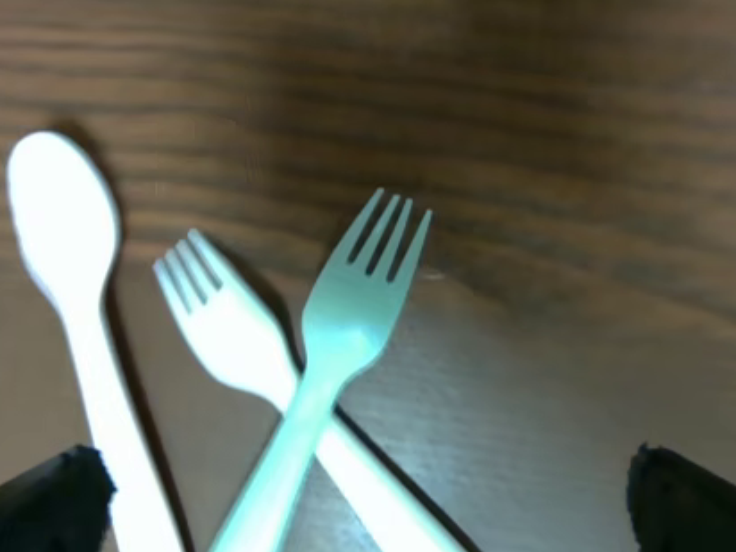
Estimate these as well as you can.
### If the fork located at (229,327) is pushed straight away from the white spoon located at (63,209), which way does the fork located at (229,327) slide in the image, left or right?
right

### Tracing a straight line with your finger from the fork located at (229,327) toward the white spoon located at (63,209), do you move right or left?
left

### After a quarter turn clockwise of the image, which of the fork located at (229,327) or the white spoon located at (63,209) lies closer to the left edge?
the fork

